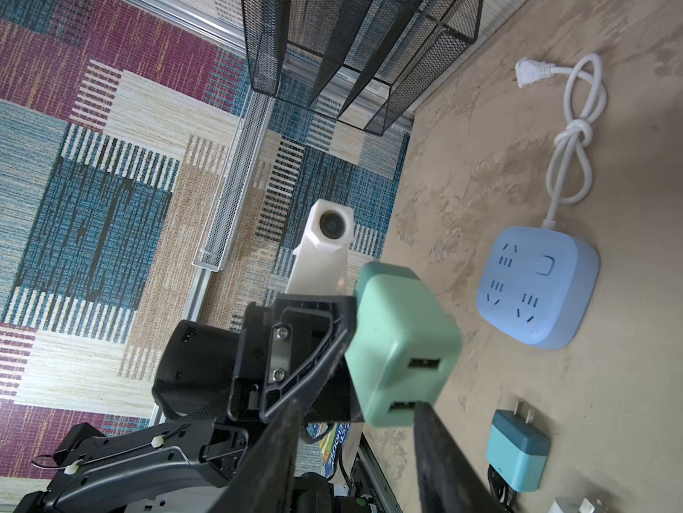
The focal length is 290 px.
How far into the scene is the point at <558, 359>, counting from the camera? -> about 24.5 centimeters
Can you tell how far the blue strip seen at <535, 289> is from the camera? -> about 24.8 centimeters
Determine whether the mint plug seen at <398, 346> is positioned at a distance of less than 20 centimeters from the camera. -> yes
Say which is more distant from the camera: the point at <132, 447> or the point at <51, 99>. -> the point at <51, 99>
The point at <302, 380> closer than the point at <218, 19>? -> yes
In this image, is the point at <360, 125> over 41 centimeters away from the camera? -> yes
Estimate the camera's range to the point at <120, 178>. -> about 64.5 centimeters
